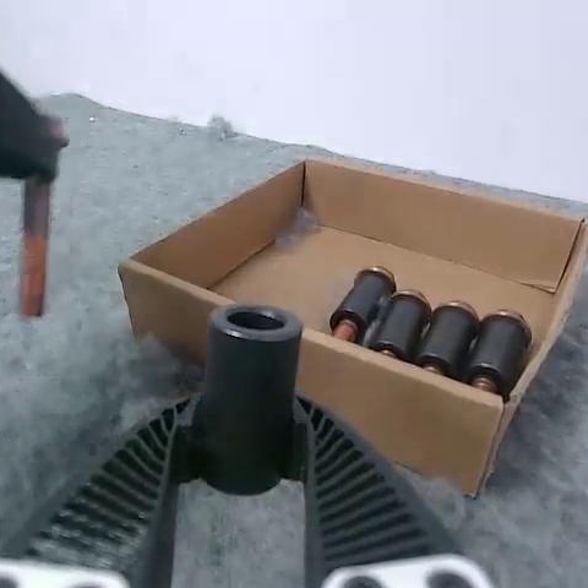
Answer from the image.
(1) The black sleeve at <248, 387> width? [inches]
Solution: 0.7 in
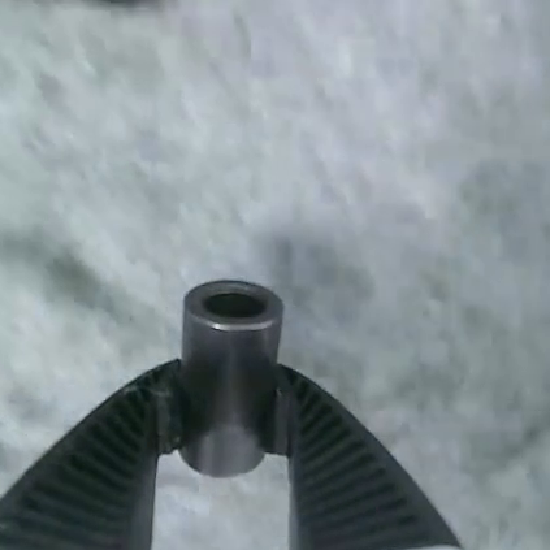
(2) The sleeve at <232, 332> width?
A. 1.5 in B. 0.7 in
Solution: B
